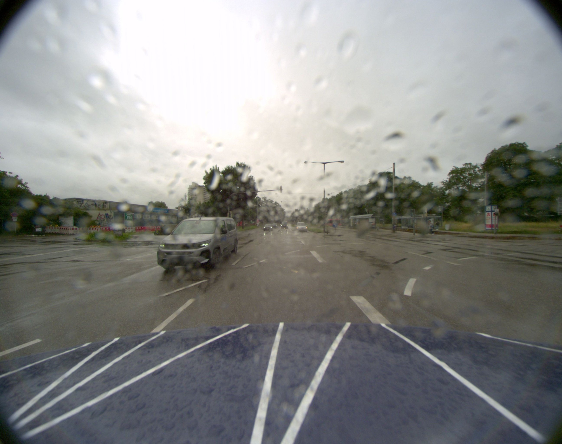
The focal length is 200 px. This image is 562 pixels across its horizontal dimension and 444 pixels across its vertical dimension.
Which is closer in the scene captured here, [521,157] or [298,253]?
[298,253]

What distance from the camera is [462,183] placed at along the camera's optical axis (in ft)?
203

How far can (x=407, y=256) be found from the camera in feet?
30.0

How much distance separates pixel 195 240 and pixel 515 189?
66630 mm

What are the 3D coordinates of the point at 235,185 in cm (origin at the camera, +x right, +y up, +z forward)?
(-784, 661, 3338)

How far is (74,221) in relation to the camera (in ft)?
105

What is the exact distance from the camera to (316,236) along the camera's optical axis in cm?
2247

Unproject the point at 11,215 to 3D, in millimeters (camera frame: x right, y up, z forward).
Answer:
(-35958, 1130, 26237)

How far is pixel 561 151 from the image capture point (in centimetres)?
4331

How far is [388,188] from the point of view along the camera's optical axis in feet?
217

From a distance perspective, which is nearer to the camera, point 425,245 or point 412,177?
point 425,245

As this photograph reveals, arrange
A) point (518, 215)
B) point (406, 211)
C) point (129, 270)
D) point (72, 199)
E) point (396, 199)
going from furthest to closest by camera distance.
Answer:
point (406, 211)
point (396, 199)
point (518, 215)
point (72, 199)
point (129, 270)

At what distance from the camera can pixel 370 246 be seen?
13.2m

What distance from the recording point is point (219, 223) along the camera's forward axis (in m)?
7.76

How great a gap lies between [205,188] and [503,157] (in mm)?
60709

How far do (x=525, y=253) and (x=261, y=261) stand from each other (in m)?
13.8

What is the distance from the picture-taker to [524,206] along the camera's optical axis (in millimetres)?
39237

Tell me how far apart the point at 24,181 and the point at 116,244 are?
1034 inches

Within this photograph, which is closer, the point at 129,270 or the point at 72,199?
the point at 129,270

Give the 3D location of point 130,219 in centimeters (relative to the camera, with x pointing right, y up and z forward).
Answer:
(-3136, 105, 4083)

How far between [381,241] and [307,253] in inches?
386

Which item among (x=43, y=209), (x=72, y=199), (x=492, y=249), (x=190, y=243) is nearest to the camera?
(x=190, y=243)

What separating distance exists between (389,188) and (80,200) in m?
80.6
